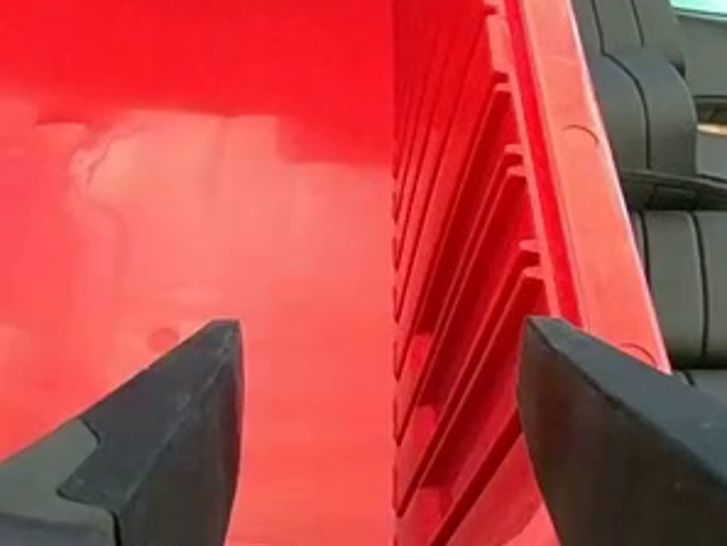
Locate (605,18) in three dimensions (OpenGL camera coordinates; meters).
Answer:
(0.153, 0.161, -0.501)

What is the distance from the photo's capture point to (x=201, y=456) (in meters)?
0.078

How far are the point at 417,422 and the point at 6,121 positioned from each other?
307mm

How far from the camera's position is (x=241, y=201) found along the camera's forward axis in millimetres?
440

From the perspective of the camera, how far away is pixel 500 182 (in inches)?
8.67

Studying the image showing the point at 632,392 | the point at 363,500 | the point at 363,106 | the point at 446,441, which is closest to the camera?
the point at 632,392

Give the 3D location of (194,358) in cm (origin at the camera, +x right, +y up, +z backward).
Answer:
(-1.9, -0.9, -8.8)

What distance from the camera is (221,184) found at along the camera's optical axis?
1.463ft

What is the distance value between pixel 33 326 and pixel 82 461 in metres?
0.343

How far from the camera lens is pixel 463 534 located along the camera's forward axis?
232mm

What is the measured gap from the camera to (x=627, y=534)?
0.265 feet

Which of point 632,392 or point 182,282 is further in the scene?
point 182,282

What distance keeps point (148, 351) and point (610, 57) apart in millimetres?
298

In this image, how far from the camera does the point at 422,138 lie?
1.175 feet

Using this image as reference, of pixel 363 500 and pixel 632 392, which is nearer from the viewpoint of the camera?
pixel 632 392

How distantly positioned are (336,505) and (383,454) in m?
0.033

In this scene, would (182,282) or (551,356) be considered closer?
(551,356)

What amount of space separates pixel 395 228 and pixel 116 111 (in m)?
0.188

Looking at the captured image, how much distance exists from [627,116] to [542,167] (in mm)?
232

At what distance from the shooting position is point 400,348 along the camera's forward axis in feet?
1.238

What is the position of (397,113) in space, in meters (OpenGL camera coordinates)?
(0.020, 0.095, -0.468)

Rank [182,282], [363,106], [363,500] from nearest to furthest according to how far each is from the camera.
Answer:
[363,500] → [182,282] → [363,106]

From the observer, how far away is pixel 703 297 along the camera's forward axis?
0.368 metres
